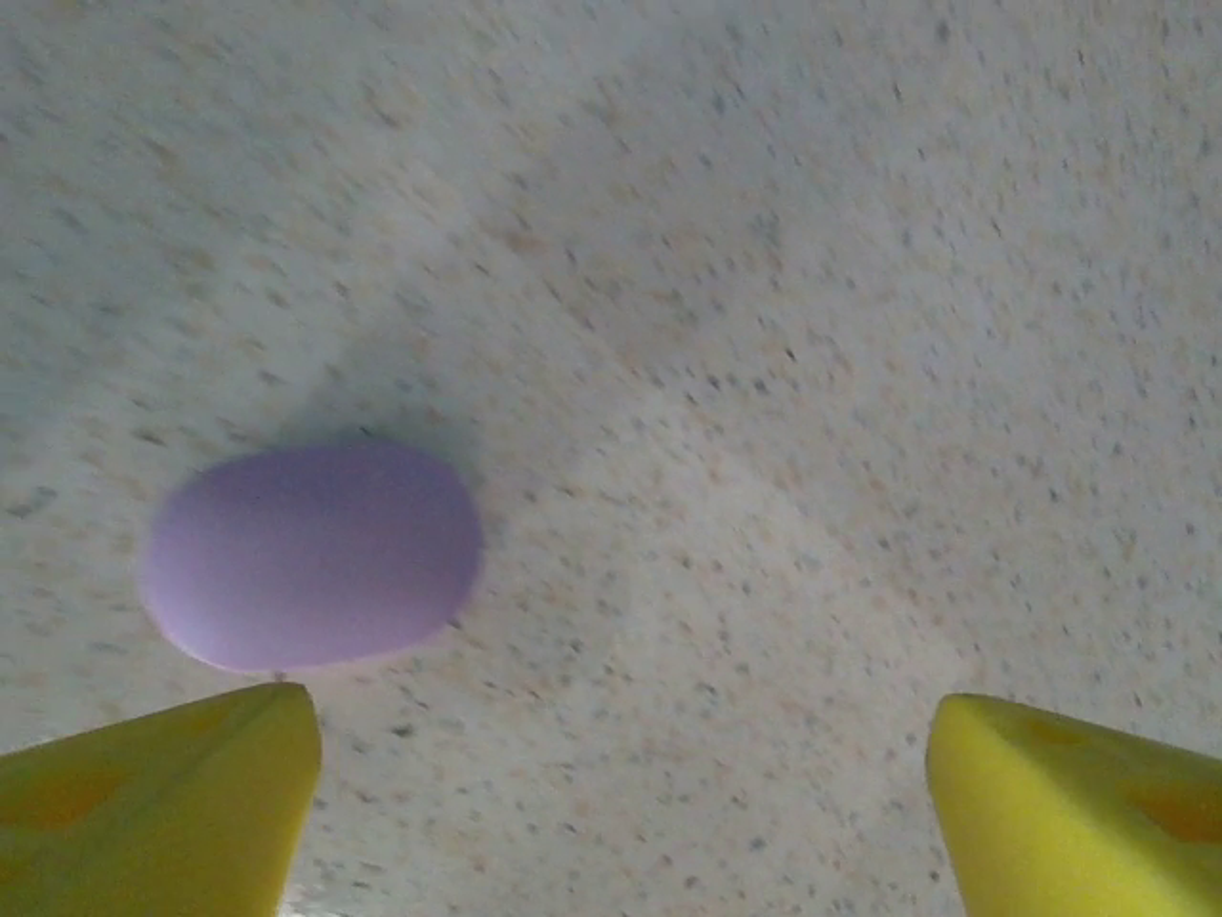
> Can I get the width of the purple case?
4 centimetres.
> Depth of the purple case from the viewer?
13 centimetres.
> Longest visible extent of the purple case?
6 centimetres.
